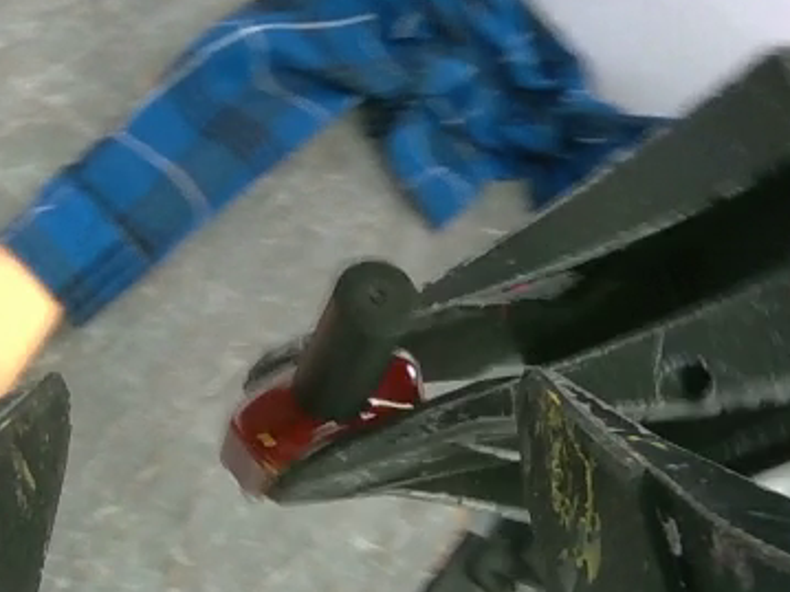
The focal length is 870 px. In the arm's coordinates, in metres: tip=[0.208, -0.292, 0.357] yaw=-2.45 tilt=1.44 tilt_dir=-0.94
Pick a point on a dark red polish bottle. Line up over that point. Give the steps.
Dark red polish bottle: pixel (350, 377)
Where the gripper would land: (249, 434)
Error right in the picture ≈ 0.009 m
Error up in the picture ≈ 0.003 m
Picture right, in the arm's axes = (cos(yaw), sin(yaw)) = (cos(-2.45), sin(-2.45)) = (-0.770, -0.638)
Picture up, in the arm's axes = (-sin(yaw), cos(yaw)) = (0.638, -0.770)
Move = error right × picture right + error up × picture up = 0.009 × (-0.770, -0.638) + 0.003 × (0.638, -0.770) = (-0.005, -0.008) m
Goal = tip + move = (0.208, -0.292) + (-0.005, -0.008) = (0.203, -0.300) m
Length of the move = √((-0.005)² + (-0.008)²) = 0.009 m
Already lined up (within 0.02 m)? 0.009 < 0.02, so yes
